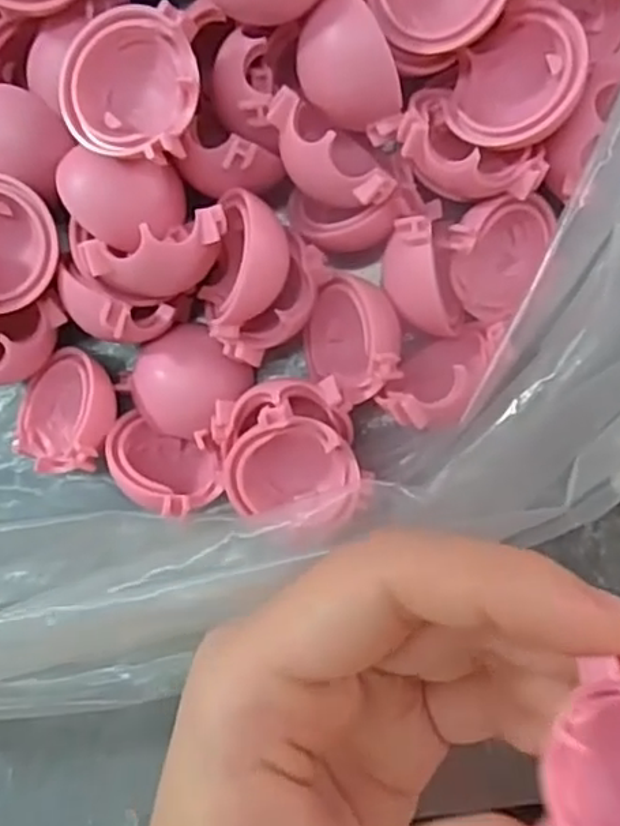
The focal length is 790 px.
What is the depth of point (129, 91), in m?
0.16
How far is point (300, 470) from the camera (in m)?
0.17
